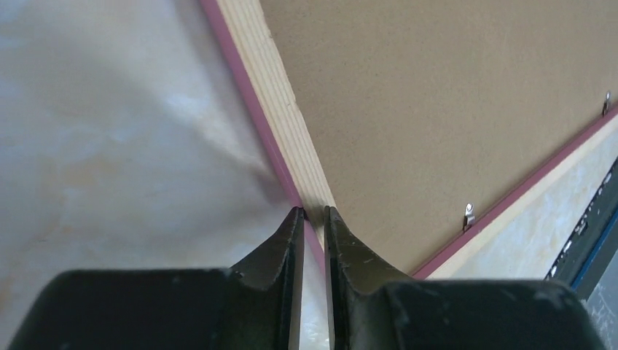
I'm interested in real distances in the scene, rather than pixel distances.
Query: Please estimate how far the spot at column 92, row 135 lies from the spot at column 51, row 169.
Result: 1.8 cm
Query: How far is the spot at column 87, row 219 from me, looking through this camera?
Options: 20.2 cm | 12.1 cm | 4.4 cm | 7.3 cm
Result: 12.1 cm
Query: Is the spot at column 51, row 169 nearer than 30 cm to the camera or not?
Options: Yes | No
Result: Yes
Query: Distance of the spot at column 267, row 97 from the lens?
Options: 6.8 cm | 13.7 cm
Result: 13.7 cm
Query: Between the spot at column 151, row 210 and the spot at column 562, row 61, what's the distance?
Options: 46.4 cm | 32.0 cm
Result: 32.0 cm
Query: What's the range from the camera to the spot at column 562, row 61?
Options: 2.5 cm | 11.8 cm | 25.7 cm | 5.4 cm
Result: 25.7 cm
